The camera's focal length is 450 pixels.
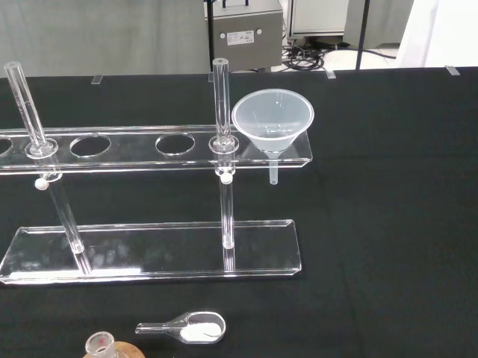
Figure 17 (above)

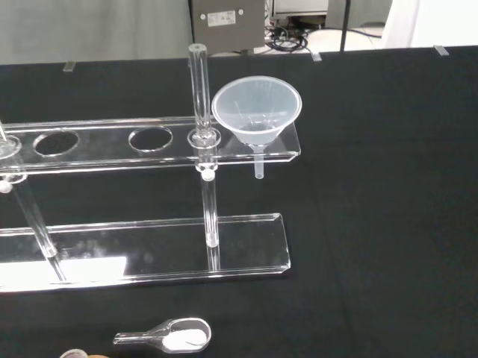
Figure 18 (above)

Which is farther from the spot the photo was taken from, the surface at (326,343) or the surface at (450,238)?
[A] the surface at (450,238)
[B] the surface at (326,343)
[A] the surface at (450,238)
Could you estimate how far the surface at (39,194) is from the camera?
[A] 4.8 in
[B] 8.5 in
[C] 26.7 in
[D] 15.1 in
[C] 26.7 in
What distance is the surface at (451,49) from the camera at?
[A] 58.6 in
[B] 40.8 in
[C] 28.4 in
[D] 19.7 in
[B] 40.8 in
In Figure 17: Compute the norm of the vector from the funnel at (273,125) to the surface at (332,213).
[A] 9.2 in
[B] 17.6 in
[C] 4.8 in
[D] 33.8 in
[A] 9.2 in
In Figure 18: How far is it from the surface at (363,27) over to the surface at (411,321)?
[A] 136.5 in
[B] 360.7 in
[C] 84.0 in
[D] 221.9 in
[C] 84.0 in
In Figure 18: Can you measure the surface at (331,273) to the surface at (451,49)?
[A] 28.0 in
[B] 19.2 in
[A] 28.0 in
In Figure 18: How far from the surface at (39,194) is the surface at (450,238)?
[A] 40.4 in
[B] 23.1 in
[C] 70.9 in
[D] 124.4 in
[B] 23.1 in
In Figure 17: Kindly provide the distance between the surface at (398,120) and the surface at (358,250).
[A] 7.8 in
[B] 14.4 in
[B] 14.4 in
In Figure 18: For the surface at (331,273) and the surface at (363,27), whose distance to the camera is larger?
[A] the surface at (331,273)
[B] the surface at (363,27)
[B] the surface at (363,27)
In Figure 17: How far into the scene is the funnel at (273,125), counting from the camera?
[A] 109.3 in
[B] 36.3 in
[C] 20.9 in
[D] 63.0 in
[C] 20.9 in
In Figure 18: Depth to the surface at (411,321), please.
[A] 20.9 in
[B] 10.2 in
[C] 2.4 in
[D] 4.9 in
[A] 20.9 in
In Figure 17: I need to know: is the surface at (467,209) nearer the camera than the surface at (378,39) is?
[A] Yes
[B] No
[A] Yes
